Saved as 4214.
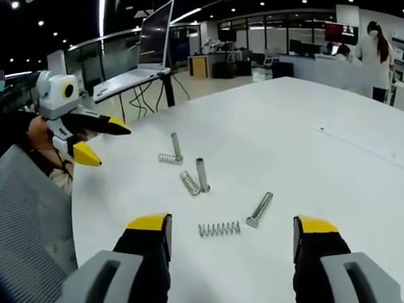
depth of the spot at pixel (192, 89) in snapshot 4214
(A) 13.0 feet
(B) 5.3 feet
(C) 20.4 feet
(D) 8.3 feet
(A)
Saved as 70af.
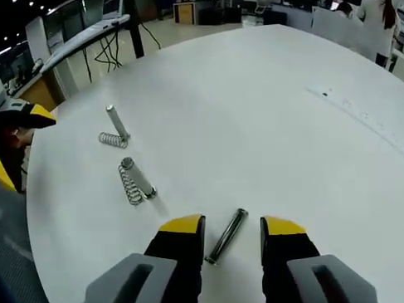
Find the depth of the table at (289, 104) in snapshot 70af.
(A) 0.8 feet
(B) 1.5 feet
(A)
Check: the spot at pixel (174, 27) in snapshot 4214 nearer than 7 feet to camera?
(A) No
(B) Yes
(A)
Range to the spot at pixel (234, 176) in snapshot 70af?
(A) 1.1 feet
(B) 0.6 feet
(B)
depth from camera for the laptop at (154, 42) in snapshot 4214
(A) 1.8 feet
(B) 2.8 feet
(A)
